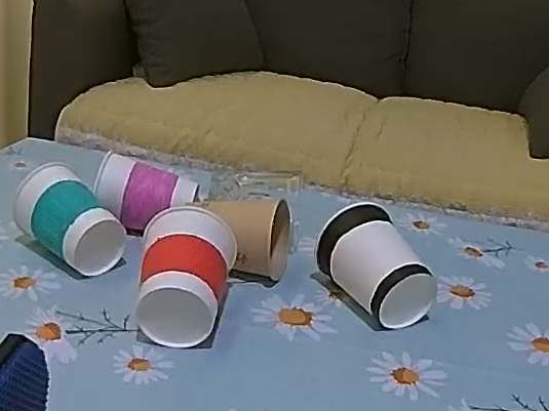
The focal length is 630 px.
Between the red-sleeved cup @ (x=182, y=276) and the black-banded white cup @ (x=377, y=265), which is at greater depth?
[a] the black-banded white cup
[b] the red-sleeved cup
a

For this image, determine the depth of the plain brown cup @ (x=256, y=235).
[a] 0.51 metres
[b] 1.07 metres
a

How much jaw opening does the black-banded white cup @ (x=377, y=265) require?
[a] 0.10 metres
[b] 0.07 metres
b

What is the maximum extent of the black-banded white cup @ (x=377, y=265)?
[a] 0.20 metres
[b] 0.11 metres
[c] 0.35 metres
b

Which is further off, the pink-sleeved cup @ (x=143, y=189) or the teal-sleeved cup @ (x=69, y=219)?
[a] the pink-sleeved cup
[b] the teal-sleeved cup
a

The red-sleeved cup @ (x=182, y=276) to the teal-sleeved cup @ (x=69, y=219), how far?
[a] 0.13 metres
[b] 0.24 metres
a

